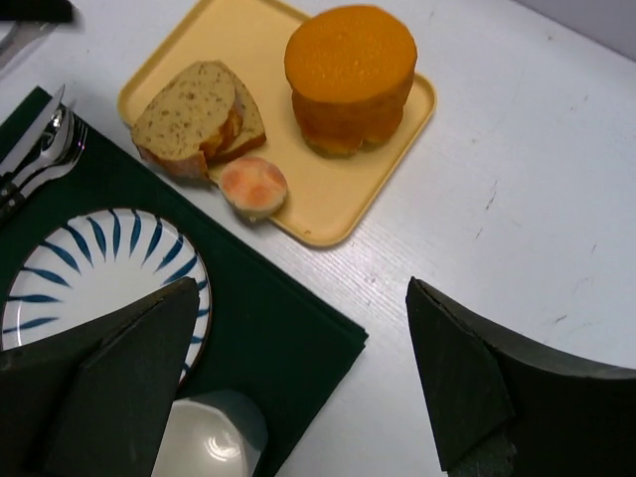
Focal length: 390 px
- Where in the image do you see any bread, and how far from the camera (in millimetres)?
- column 189, row 114, 376 millimetres
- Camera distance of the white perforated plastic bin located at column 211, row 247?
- The camera can't see the white perforated plastic bin from here.
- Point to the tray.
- column 333, row 204
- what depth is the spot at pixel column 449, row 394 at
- around 107 millimetres
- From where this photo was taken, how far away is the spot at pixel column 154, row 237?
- around 385 millimetres
